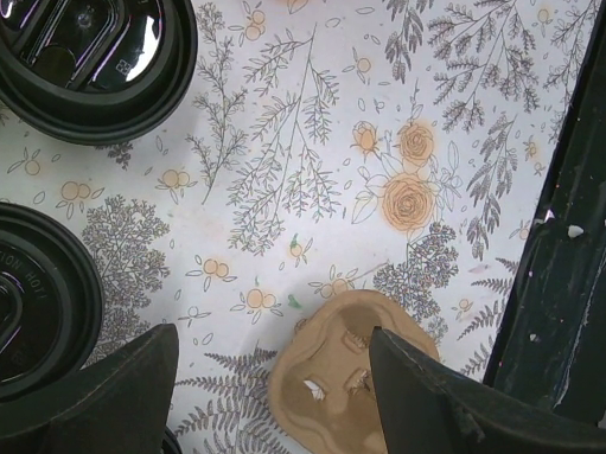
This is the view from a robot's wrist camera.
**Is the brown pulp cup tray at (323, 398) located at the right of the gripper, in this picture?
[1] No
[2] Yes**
[2]

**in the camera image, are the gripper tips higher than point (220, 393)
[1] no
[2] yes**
[2]

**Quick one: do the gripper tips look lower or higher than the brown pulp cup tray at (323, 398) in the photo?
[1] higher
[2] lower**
[1]

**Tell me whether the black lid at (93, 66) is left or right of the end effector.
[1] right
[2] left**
[2]

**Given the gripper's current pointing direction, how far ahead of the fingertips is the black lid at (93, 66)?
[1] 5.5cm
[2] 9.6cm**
[2]

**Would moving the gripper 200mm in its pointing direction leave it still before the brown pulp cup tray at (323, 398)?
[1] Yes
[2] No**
[2]

